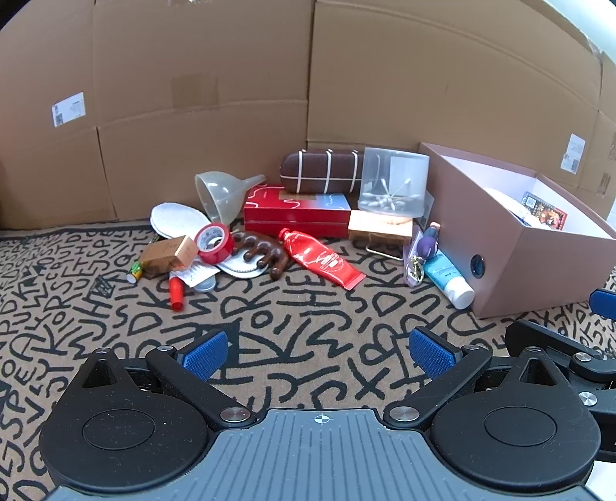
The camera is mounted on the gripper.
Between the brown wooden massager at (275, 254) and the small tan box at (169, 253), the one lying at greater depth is the brown wooden massager.
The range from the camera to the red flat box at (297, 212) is 37 cm.
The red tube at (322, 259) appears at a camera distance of 34 cm.
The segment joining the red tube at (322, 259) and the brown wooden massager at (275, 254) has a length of 6 cm.
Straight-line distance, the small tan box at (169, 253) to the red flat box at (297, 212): 17 cm.
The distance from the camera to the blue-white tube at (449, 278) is 30 cm.
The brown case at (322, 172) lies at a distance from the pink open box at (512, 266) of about 28 cm.
